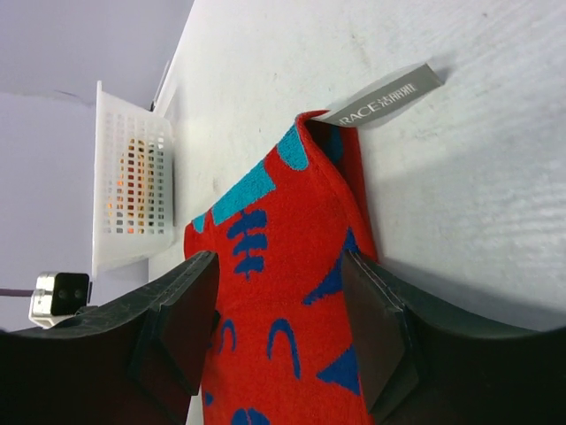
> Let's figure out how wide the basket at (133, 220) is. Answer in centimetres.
10.6 cm.
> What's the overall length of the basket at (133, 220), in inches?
8.7 in.
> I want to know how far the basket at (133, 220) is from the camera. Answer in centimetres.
46.5 cm.
